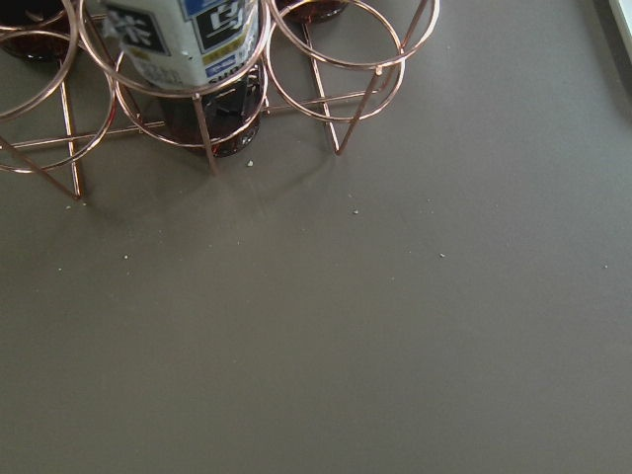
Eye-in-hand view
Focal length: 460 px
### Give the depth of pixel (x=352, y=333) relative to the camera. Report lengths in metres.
approximately 0.308 m

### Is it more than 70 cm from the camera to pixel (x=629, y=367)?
no

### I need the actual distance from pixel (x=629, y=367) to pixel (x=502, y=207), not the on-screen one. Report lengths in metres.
approximately 0.147 m

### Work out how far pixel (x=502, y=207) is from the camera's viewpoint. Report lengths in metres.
approximately 0.342 m

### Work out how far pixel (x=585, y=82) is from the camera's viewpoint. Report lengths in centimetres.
approximately 37.4 cm

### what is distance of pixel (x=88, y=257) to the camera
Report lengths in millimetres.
approximately 294 mm

